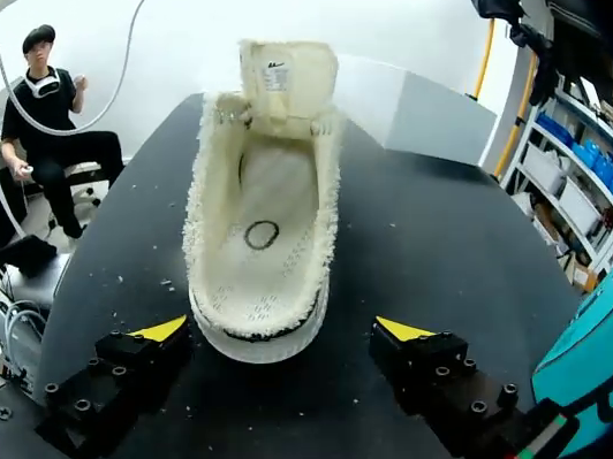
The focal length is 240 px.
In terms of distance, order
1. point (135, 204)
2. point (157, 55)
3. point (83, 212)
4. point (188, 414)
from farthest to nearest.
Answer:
point (83, 212) → point (157, 55) → point (135, 204) → point (188, 414)

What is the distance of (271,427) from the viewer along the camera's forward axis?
0.297 feet

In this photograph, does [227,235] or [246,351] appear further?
[227,235]

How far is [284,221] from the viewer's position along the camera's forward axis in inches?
7.30

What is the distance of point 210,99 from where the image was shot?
117 millimetres

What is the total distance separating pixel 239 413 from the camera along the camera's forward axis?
0.093 meters

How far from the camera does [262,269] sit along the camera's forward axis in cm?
14.8

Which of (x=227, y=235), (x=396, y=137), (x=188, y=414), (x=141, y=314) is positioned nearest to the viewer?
(x=188, y=414)

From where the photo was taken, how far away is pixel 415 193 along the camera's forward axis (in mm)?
281

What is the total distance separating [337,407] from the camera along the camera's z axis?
0.337ft

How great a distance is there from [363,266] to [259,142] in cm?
15.3

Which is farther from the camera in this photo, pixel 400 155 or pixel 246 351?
pixel 400 155

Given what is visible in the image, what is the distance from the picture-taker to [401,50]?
4.018 feet

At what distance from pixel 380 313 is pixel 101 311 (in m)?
0.188

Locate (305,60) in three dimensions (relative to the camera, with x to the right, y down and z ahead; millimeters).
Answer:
(3, -131, 155)

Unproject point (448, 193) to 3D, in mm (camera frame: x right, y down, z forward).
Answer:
(206, -52, 305)

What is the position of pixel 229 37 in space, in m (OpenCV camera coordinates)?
(-0.403, -1.119, 1.026)

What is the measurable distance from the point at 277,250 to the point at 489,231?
0.281 m

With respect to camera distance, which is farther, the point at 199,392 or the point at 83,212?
the point at 83,212

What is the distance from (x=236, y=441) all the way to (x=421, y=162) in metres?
0.424

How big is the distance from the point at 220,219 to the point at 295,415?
0.419ft

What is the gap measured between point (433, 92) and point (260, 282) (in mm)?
392

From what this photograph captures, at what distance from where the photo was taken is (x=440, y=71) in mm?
1335
